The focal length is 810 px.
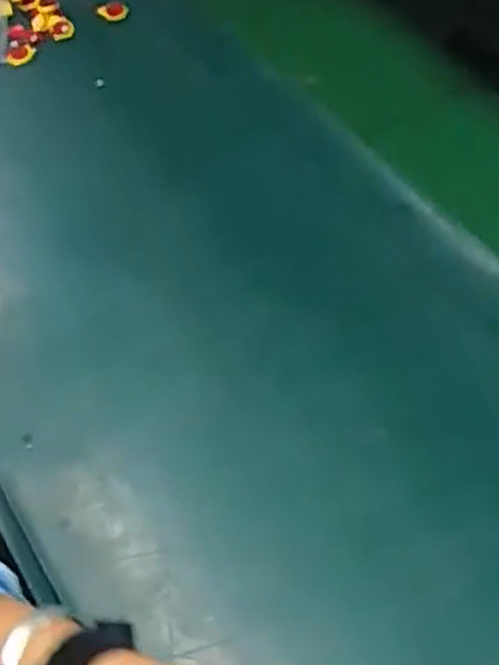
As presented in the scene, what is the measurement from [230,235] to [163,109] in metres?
0.166

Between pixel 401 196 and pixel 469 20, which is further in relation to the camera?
pixel 469 20

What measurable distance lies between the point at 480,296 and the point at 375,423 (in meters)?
0.108

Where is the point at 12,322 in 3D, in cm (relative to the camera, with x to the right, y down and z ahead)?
(-16.0, -0.7, 54.0)

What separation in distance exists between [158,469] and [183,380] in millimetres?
65

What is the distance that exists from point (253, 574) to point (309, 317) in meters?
0.172

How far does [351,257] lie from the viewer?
1.795 ft

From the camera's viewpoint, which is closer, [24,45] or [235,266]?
[235,266]

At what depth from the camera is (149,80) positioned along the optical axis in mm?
694

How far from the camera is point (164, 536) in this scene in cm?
44.2

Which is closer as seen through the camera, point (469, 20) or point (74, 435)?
point (74, 435)

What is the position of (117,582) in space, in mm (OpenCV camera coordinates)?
(-72, 136, 427)

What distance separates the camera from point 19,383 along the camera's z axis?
512mm

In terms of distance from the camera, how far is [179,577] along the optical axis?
0.431 metres

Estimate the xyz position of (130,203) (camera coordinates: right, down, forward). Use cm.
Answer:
(-8.8, -9.4, 60.3)

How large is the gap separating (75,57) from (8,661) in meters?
0.566

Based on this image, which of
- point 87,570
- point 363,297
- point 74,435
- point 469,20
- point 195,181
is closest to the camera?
point 87,570

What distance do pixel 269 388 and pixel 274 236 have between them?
0.116 m

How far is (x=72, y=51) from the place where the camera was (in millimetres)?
728

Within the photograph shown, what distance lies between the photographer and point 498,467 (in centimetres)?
47.1

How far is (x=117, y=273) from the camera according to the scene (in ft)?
1.850

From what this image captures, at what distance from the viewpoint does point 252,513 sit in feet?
1.474

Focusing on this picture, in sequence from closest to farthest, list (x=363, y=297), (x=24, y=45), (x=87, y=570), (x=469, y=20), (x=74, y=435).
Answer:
(x=87, y=570)
(x=74, y=435)
(x=363, y=297)
(x=24, y=45)
(x=469, y=20)
